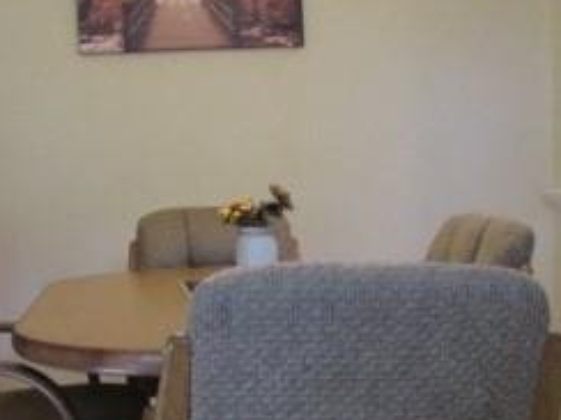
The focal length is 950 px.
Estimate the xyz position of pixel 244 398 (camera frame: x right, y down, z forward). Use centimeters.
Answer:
(-5, 25, 126)

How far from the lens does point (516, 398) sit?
1339mm

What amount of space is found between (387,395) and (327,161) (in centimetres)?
275

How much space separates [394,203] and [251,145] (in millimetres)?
650

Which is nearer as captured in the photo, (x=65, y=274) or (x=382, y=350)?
(x=382, y=350)

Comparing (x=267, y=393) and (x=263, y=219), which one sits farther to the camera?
(x=263, y=219)

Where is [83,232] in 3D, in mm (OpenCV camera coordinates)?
(-804, 94, 3822)

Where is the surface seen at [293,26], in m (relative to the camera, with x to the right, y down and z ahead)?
(0.05, -0.75, 3.90)

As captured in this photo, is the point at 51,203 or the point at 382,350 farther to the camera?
the point at 51,203

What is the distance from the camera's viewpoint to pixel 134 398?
2375 millimetres

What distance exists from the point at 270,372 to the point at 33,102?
9.12 feet

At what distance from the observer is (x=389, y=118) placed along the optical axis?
4.01 m

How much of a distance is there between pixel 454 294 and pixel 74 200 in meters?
2.77

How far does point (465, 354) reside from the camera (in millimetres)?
1278

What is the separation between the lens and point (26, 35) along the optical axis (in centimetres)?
374

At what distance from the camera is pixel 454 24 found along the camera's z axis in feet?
13.2

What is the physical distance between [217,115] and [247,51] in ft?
0.95

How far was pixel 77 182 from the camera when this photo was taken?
3811mm

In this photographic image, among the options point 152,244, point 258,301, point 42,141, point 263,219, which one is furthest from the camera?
point 42,141

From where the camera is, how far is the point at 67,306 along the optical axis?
2227 mm

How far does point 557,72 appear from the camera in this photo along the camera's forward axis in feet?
13.4

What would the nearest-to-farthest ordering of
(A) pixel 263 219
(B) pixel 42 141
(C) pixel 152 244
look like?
1. (A) pixel 263 219
2. (C) pixel 152 244
3. (B) pixel 42 141

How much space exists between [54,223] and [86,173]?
0.24 meters
